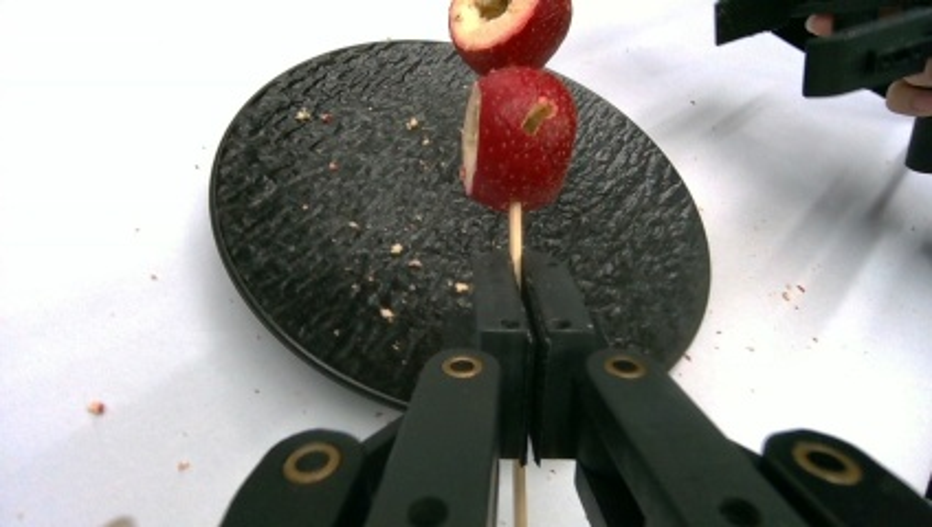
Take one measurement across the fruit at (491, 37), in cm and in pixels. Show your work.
Physical span ≈ 2.4 cm
Edge pixels: (451, 37), (563, 37)
Span in the image = 563 - 451 = 112 px
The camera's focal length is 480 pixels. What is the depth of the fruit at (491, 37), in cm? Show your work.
Depth = focal length × physical span / span in the image = 480 × 2.4 / 112 = 10.3 cm
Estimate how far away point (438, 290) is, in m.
0.181
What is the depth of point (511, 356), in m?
0.073
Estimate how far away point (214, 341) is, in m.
0.162
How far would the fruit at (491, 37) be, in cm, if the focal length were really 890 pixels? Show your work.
Depth = focal length × physical span / span in the image = 890 × 2.4 / 112 = 19.1 cm
